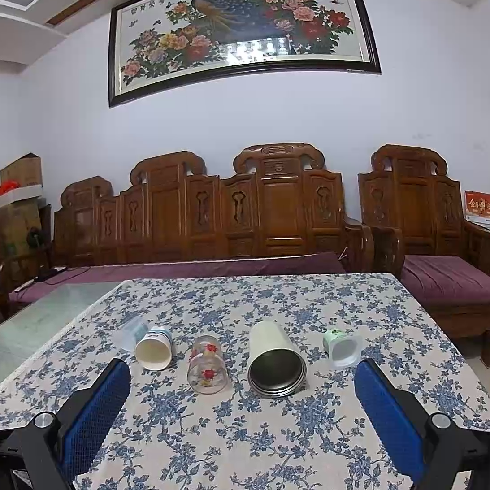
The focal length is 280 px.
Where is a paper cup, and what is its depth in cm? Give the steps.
Position in the image: (155, 348)
Opposite edges: (143, 336), (169, 362)
Span in pixels = √((169 - 143)² + (362 - 336)²) = 37 px
Actual span ≈ 6.9 cm
Depth = focal length × actual span / span in pixels = 280 × 6.9 / 37 = 52.2 cm
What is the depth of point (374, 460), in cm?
27.2
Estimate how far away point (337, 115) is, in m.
1.325
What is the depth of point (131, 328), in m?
0.566
